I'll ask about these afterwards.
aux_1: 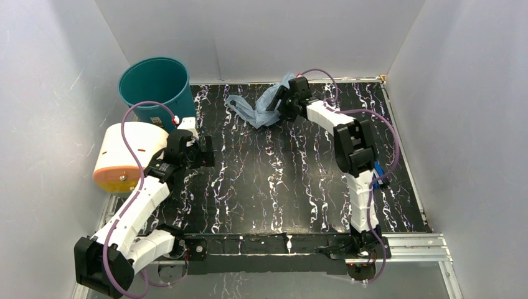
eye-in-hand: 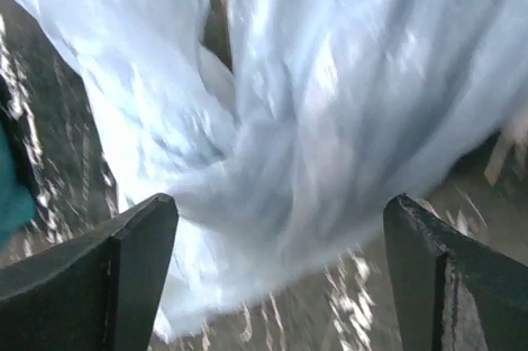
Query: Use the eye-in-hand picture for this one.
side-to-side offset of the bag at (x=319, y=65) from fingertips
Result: Right by 13 mm
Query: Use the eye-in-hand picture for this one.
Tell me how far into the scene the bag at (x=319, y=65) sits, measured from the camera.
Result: 139 mm
